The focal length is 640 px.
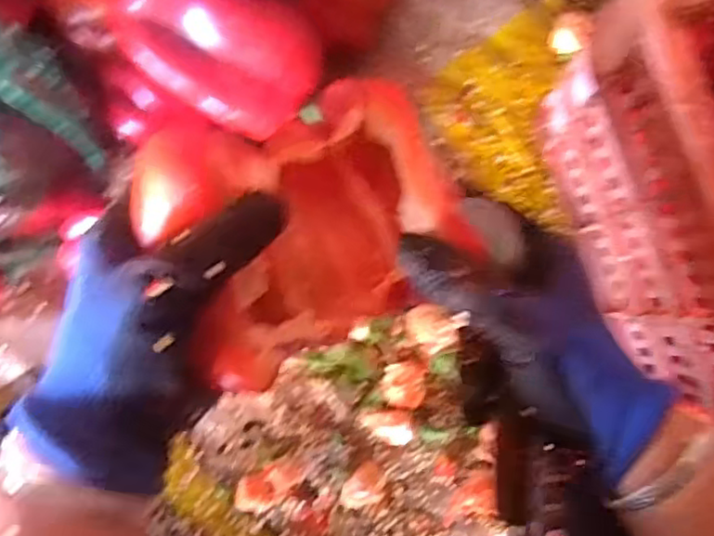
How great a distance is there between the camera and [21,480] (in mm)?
275

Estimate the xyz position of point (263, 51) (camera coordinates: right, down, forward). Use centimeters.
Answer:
(-6.0, -15.1, 50.3)

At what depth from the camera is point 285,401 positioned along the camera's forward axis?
0.579m

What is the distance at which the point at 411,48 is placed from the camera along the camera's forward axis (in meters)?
0.606

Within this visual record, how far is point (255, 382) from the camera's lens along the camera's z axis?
0.297m

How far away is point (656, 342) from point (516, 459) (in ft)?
0.763

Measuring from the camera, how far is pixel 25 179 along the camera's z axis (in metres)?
0.529

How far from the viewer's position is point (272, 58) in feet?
1.647

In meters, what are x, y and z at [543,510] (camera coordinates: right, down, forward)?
(0.162, 0.210, 0.512)

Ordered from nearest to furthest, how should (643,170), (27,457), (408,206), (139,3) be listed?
1. (27,457)
2. (408,206)
3. (643,170)
4. (139,3)

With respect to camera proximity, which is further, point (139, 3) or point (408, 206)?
point (139, 3)

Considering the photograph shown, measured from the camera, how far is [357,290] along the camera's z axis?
0.349m

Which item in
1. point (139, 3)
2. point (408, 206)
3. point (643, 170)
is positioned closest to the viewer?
point (408, 206)

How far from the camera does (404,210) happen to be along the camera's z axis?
0.313m

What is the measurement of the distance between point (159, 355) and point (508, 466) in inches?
7.07

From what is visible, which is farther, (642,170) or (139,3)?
(139,3)

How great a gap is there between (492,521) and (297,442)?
196 mm

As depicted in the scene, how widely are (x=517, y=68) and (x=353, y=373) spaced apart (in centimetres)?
31.2

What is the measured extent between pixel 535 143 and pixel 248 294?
370 millimetres

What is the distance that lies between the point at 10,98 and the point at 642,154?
414 mm

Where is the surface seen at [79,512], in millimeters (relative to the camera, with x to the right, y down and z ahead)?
(-110, 101, 273)

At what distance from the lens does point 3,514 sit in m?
0.265
